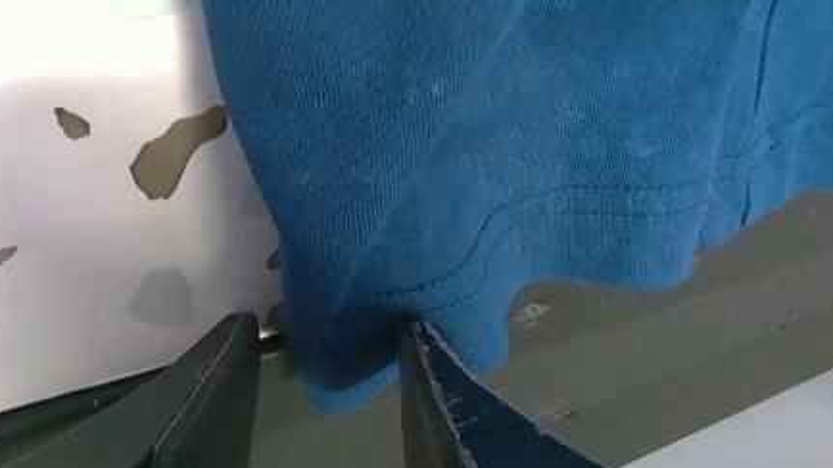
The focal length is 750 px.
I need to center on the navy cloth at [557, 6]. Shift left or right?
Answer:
right
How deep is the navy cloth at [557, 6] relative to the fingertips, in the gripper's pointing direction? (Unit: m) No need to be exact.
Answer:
0.03 metres
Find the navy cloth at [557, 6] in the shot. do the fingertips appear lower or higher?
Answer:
lower
